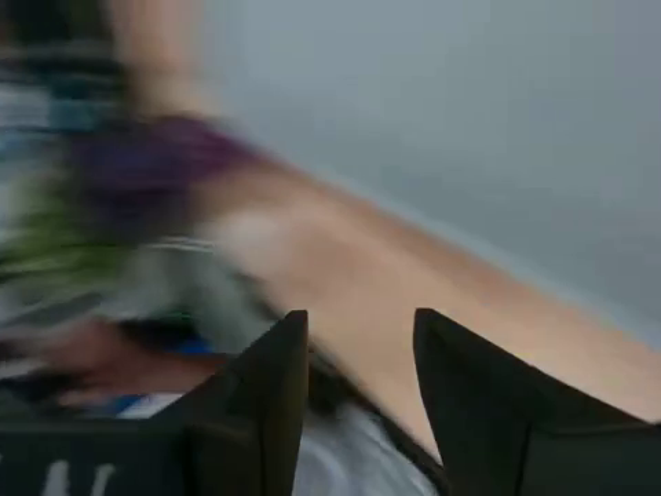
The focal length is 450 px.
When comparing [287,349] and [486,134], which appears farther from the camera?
[486,134]

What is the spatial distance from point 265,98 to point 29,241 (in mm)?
316

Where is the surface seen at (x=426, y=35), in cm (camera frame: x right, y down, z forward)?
(4.6, -10.4, 21.9)

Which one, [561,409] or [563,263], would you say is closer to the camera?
[561,409]

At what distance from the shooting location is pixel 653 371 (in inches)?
7.34

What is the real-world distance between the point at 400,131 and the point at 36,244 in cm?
42.8

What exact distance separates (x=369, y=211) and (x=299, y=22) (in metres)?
0.136

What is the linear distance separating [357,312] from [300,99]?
0.580ft

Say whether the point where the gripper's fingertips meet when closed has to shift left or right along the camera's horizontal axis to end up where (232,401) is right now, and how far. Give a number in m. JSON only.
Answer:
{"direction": "left", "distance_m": 0.021}

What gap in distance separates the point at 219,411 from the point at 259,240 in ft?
1.496

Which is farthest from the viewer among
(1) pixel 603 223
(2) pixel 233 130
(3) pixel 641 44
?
(2) pixel 233 130

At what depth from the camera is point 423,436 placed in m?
0.360

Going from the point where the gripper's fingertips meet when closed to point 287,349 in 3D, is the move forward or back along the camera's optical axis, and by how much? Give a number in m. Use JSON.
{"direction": "back", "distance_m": 0.028}

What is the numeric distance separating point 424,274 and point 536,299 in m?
0.076

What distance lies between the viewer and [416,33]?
0.223 meters

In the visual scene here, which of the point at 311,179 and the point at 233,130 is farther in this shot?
the point at 233,130

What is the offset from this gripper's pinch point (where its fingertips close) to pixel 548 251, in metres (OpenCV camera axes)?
(0.092, -0.018, 0.096)

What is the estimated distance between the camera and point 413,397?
1.154 ft

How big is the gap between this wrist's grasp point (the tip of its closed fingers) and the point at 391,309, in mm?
227

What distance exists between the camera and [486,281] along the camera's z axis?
0.246 meters

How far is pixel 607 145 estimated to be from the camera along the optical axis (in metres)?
0.169

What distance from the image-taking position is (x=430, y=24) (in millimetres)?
215

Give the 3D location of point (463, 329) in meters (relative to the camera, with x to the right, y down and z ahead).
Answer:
(0.027, 0.017, 0.093)

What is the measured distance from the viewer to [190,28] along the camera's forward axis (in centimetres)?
45.6

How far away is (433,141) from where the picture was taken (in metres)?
0.241

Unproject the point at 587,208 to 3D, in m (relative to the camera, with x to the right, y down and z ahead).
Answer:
(0.104, -0.016, 0.184)

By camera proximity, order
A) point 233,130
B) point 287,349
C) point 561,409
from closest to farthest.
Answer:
point 561,409, point 287,349, point 233,130
